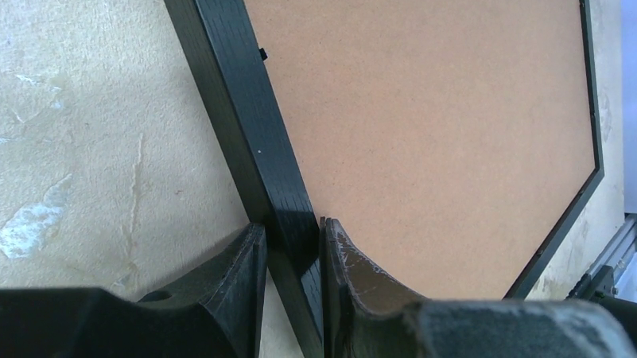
Prompt: What's the lateral misalignment of the brown backing board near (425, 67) relative to the jaws (centimetres)? No need to be exact.
Response: 7 cm to the right

Prompt: Find the depth of the brown backing board. In centimetres, please. No need to be exact.
Response: 20 cm

